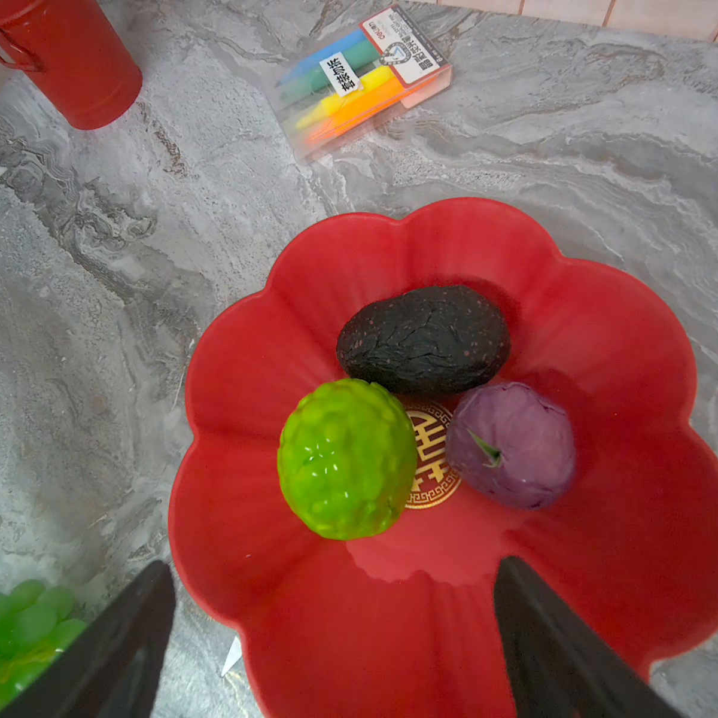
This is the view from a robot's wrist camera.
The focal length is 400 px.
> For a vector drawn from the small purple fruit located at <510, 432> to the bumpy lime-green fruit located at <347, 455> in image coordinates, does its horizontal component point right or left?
left
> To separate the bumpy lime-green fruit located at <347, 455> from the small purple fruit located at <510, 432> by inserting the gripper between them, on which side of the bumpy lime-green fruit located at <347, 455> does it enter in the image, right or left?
right
